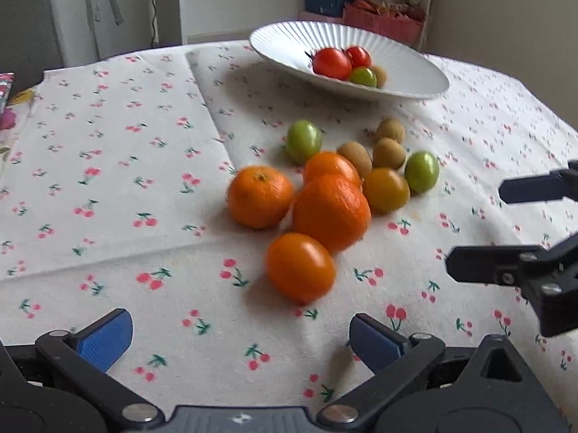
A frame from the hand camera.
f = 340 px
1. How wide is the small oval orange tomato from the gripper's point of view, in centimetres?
Close to 3.5 cm.
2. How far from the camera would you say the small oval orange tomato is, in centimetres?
Its depth is about 15.2 cm.
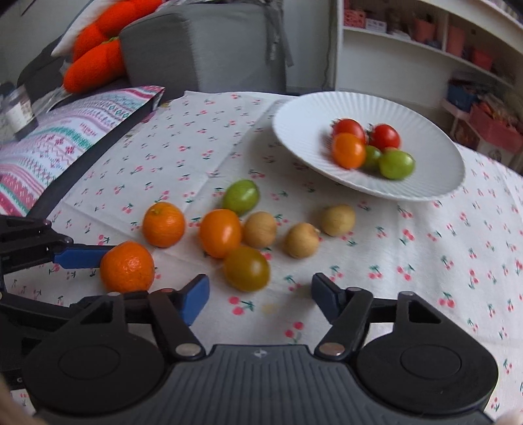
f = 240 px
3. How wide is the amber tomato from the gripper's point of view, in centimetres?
Close to 3.2 cm.
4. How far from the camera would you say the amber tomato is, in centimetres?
Its depth is about 15.1 cm.
